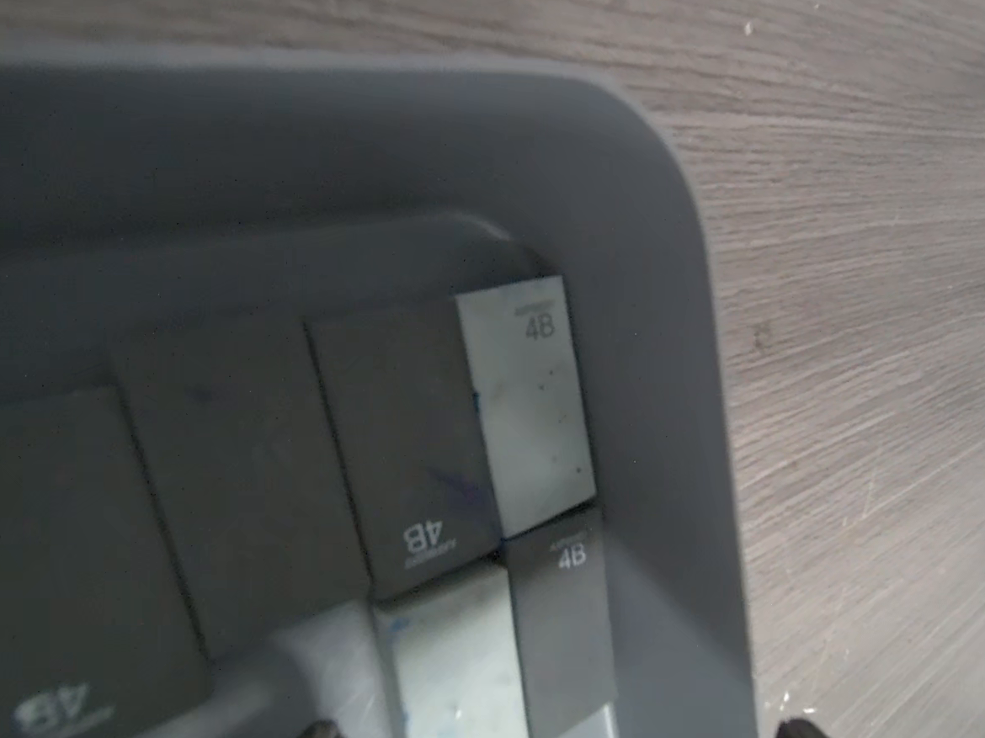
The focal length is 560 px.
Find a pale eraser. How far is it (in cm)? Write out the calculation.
Position in the image: (461, 720)
Edge pixels: (399, 718), (523, 691)
Apparent size = sqrt((523 - 399)**2 + (718 - 691)**2) = 127 px
Real size ~ 2.4 cm
Distance = focal length * real size / apparent size = 560 * 2.4 / 127 = 10.6 cm
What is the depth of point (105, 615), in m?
0.073
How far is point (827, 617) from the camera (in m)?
0.206
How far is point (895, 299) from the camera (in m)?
0.213
